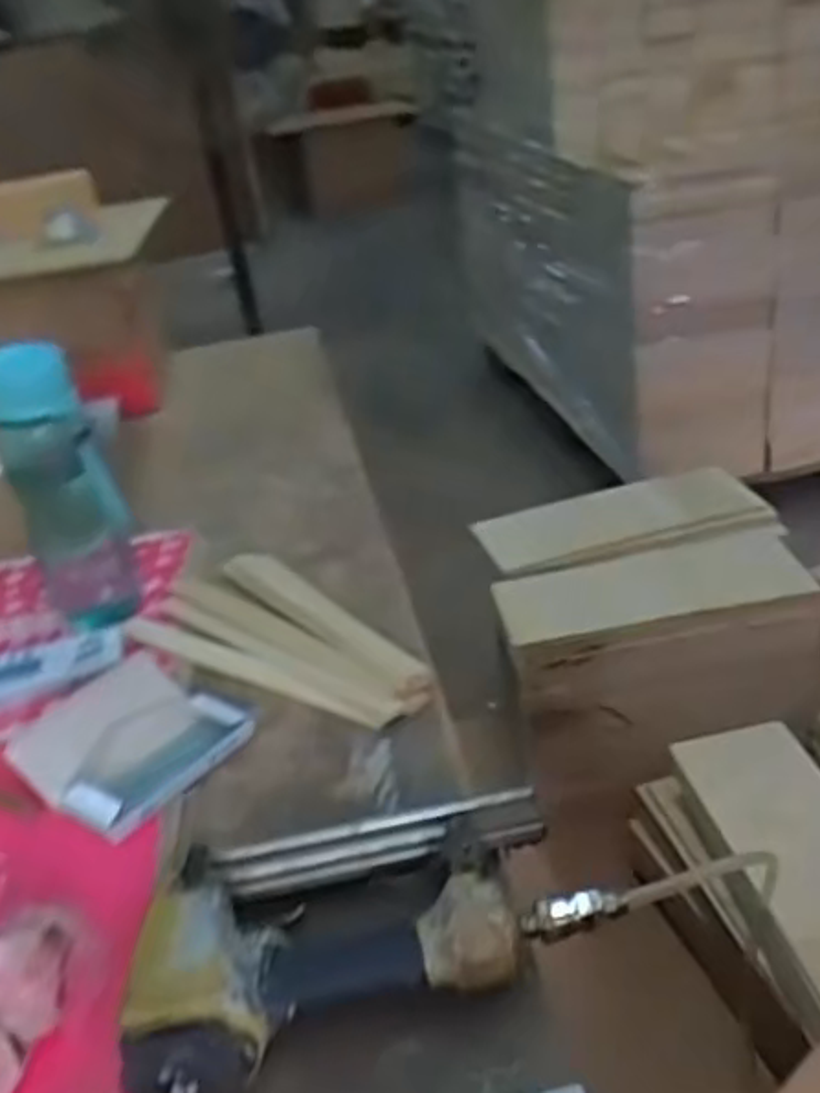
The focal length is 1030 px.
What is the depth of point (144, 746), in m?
0.718
